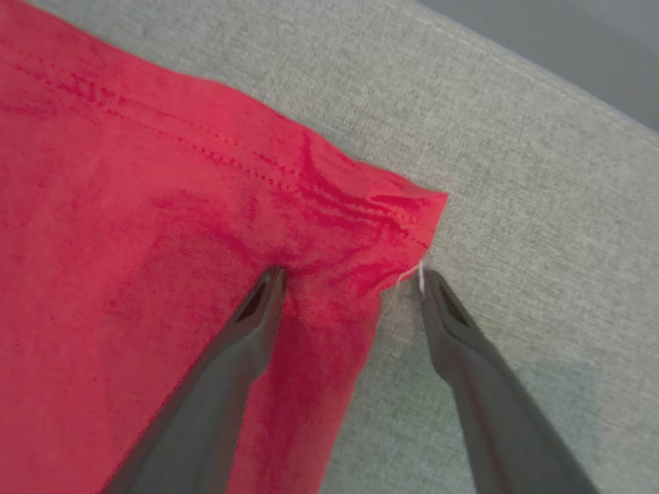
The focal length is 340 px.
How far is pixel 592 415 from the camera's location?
9.7 cm

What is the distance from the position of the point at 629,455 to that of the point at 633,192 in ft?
0.270

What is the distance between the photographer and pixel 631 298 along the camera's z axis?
10.0cm

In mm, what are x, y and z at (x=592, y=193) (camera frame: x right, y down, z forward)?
(83, -17, 102)

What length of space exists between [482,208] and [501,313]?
0.032 m

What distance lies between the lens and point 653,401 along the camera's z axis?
97mm

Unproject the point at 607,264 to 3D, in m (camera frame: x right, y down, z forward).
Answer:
(0.086, 0.005, 0.101)

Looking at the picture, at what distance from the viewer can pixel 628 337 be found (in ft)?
0.329

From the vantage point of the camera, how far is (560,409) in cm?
9.9

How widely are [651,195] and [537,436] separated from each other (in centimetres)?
9.6

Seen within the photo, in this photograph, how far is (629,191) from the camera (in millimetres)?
103

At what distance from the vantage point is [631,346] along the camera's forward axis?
100 millimetres

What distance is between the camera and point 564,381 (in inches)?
3.91

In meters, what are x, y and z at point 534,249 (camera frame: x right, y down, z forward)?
(0.063, 0.001, 0.101)

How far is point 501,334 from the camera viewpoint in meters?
0.100

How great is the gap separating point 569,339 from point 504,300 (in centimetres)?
2.4
